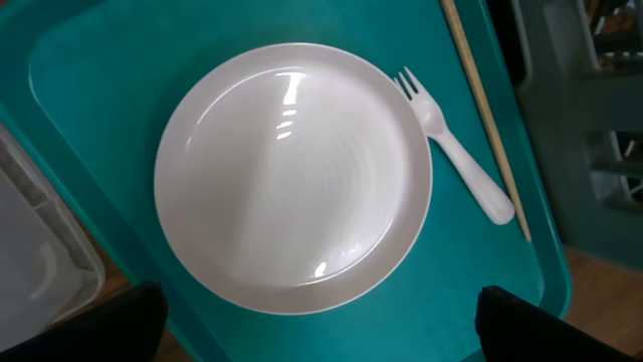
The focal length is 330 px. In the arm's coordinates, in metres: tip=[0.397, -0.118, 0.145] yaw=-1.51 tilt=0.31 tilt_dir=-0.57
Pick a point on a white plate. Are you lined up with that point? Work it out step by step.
White plate: pixel (293, 182)
Spot straight below the gripper: (284, 187)
Error right in the picture ≈ 0.007 m
Error up in the picture ≈ 0.004 m
Picture right, in the arm's axes = (cos(yaw), sin(yaw)) = (cos(-1.51), sin(-1.51)) = (0.061, -0.998)
Picture up, in the arm's axes = (-sin(yaw), cos(yaw)) = (0.998, 0.061)
Move = error right · picture right + error up · picture up = 0.007 · (0.061, -0.998) + 0.004 · (0.998, 0.061) = (0.004, -0.007) m
New position = tip + move = (0.397, -0.118) + (0.004, -0.007) = (0.401, -0.125) m
Length of the move = √(0.004² + (-0.007)²) = 0.008 m
Lined up (within 0.02 m)? 0.008 < 0.02, so yes
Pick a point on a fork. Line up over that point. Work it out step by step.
Fork: pixel (492, 199)
Spot straight below the gripper: (284, 187)
Error right in the picture ≈ 0.167 m
Error up in the picture ≈ -0.015 m
Picture right, in the arm's axes = (cos(yaw), sin(yaw)) = (cos(-1.51), sin(-1.51)) = (0.061, -0.998)
Picture up, in the arm's axes = (-sin(yaw), cos(yaw)) = (0.998, 0.061)
Move = error right · picture right + error up · picture up = 0.167 · (0.061, -0.998) + (-0.015) · (0.998, 0.061) = (-0.005, -0.168) m
New position = tip + move = (0.397, -0.118) + (-0.005, -0.168) = (0.392, -0.286) m
Length of the move = √((-0.005)² + (-0.168)²) = 0.168 m
Already lined up (within 0.02 m)? 0.168 ≥ 0.02, so no
